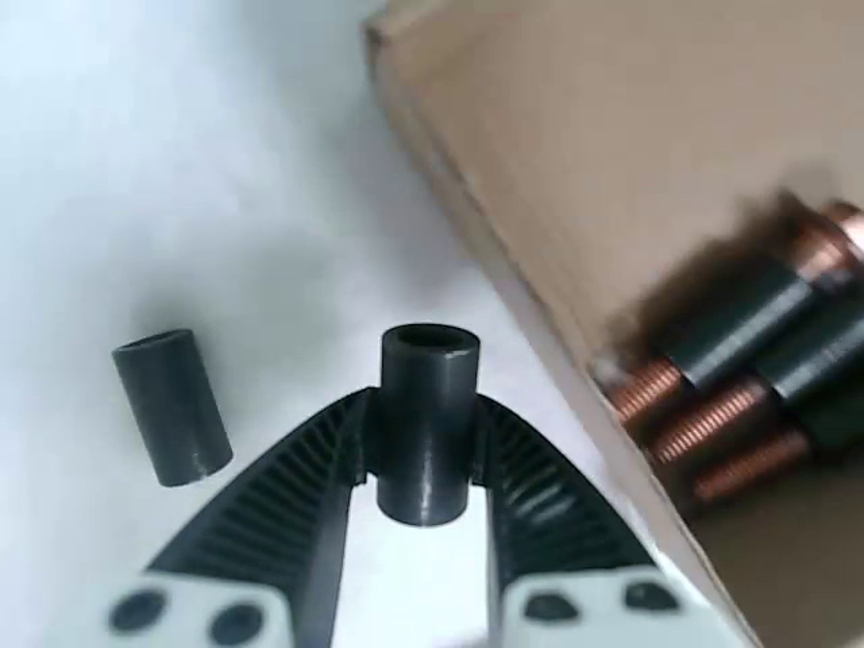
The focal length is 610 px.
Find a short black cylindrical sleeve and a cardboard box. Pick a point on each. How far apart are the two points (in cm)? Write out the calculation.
Short black cylindrical sleeve: at (428, 407), depth: about 11.8 cm
Cardboard box: at (540, 135), depth: about 14.4 cm
Offset in the image plane: about 6.6 cm
Depth offset = 14.4 - 11.8 = 2.6 cm
Straight-line distance = sqrt(offset in the image plane^2 + depth offset^2) = sqrt(6.6^2 + 2.6^2) = 7.1 cm
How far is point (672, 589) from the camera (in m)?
0.078
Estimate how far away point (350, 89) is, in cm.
14.2
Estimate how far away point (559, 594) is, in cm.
7.7
